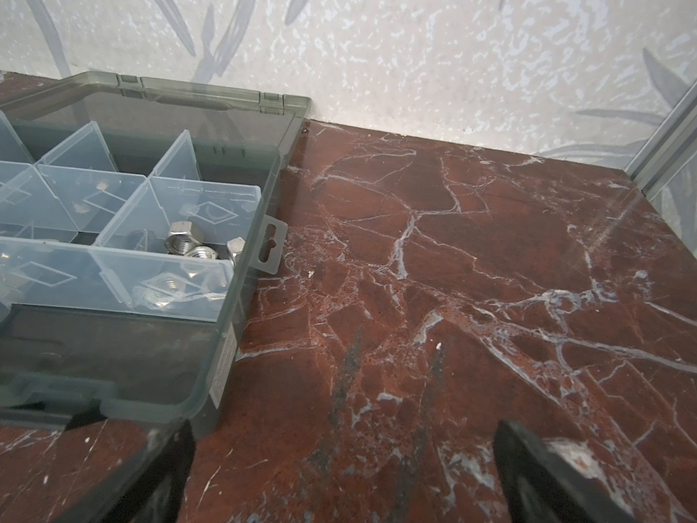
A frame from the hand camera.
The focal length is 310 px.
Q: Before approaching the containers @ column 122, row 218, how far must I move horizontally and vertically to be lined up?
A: Move 0.122 metres to the left and 0.027 metres up to align with the containers @ column 122, row 218.
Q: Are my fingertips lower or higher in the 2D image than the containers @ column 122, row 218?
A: The fingertips are lower in the 2D image.
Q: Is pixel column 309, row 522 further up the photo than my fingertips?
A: No.
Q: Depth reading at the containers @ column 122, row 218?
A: About 0.176 metres.
